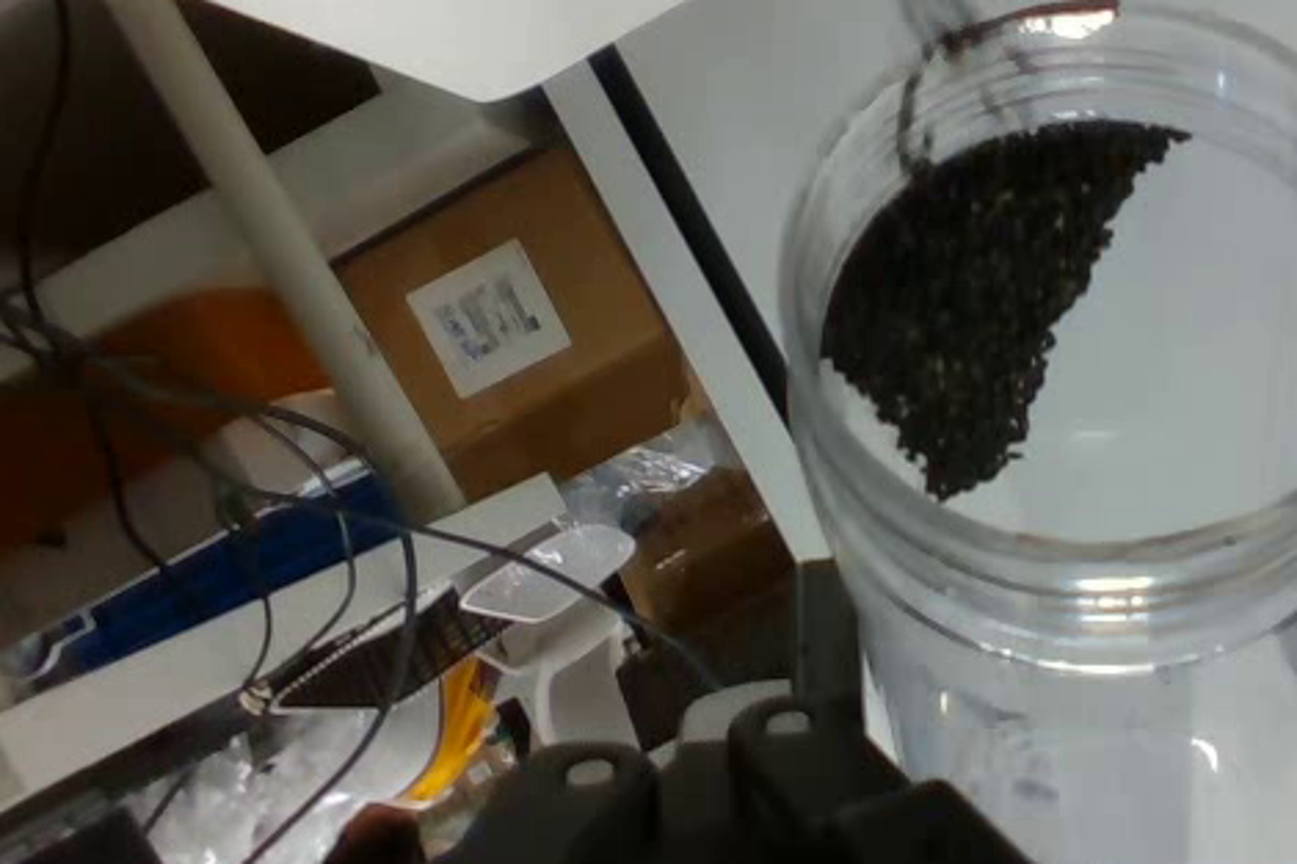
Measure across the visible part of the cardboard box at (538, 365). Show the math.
True size: about 23.8 cm
Edge pixels: (449, 201), (592, 463)
Size in pixels = sqrt((592 - 449)^2 + (463 - 201)^2) = 298 px
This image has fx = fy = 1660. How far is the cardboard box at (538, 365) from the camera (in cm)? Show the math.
Distance = focal length * true size / size in pixels = 1660 * 23.8 / 298 = 132.6 cm
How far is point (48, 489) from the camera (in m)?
1.24
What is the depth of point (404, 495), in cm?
112.2
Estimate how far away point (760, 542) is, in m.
1.81
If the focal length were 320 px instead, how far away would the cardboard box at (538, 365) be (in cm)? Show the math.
Distance = focal length * true size / size in pixels = 320 * 23.8 / 298 = 25.6 cm
